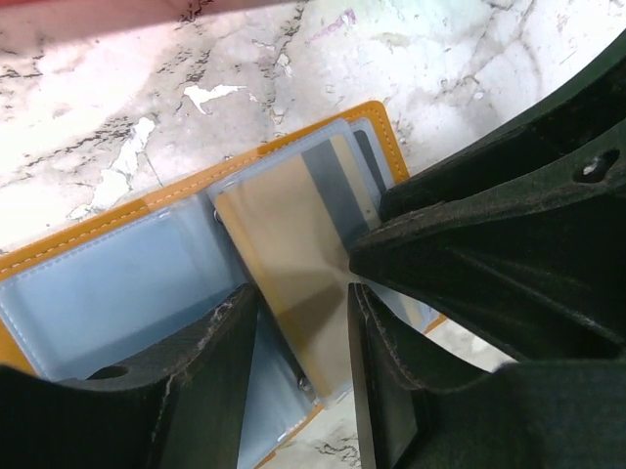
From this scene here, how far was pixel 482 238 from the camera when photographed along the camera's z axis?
0.112 meters

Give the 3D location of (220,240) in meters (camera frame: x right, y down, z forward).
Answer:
(-0.031, 0.002, 0.144)

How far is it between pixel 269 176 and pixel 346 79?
0.181ft

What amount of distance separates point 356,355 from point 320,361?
45mm

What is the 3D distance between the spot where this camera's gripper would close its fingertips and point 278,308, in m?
0.010

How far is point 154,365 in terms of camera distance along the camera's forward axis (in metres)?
0.076

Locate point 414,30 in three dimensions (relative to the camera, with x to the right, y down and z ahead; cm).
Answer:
(4.4, -8.8, 18.2)

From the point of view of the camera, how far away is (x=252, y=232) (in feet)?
0.473

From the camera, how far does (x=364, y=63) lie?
0.171 meters

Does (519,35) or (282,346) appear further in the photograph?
(519,35)

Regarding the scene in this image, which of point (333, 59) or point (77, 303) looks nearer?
point (77, 303)

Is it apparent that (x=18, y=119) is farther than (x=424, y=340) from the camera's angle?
Yes

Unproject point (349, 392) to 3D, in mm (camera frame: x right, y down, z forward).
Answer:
(16, 67, 179)

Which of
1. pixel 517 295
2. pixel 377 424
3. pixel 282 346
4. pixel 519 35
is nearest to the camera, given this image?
pixel 377 424

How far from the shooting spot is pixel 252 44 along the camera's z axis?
0.150m

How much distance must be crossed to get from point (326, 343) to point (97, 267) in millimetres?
82

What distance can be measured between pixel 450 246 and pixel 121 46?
0.381 ft

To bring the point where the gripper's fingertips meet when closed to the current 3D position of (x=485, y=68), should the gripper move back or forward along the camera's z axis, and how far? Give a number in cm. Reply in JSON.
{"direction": "forward", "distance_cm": 5.4}

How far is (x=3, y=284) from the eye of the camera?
119mm

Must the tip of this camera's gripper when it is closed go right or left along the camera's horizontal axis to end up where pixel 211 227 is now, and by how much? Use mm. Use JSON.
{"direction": "left", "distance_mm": 30}

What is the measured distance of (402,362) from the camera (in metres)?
0.078

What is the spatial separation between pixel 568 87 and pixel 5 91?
0.160m

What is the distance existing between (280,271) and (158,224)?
0.043m

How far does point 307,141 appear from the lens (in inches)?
5.98

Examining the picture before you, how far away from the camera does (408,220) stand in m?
0.128

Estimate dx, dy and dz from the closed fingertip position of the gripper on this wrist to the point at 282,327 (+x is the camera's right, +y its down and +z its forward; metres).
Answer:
(-0.007, 0.013, 0.002)

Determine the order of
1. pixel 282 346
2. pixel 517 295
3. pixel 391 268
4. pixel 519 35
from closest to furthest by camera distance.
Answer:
pixel 517 295
pixel 391 268
pixel 282 346
pixel 519 35
